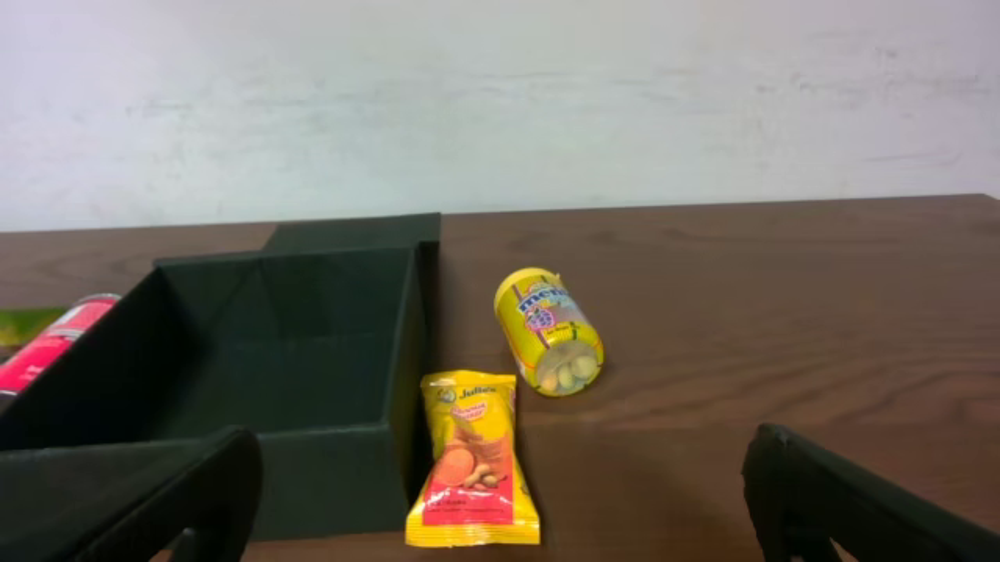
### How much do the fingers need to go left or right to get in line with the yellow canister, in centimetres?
right: 3.5

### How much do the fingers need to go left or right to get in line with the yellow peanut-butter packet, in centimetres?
left: 1.1

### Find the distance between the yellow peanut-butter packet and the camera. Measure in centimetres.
24.9

